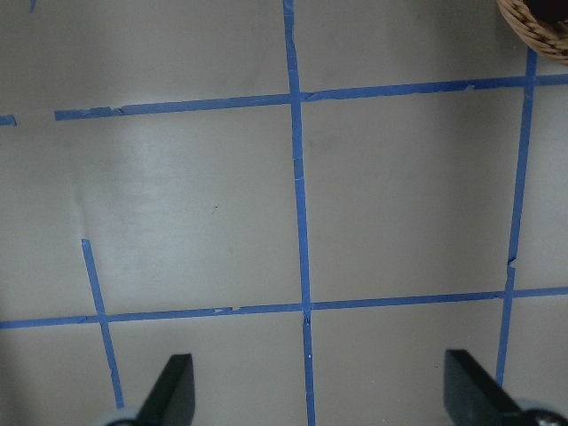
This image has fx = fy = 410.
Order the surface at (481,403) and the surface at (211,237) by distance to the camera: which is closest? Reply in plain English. The surface at (481,403) is closer to the camera.
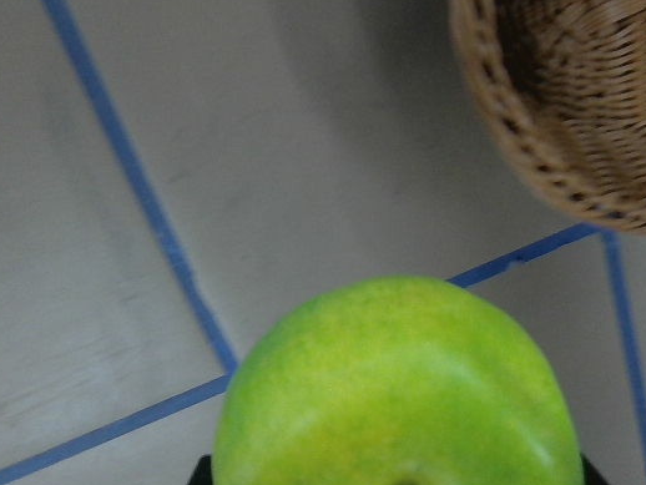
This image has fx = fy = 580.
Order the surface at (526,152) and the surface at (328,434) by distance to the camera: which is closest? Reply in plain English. The surface at (328,434) is closer to the camera.
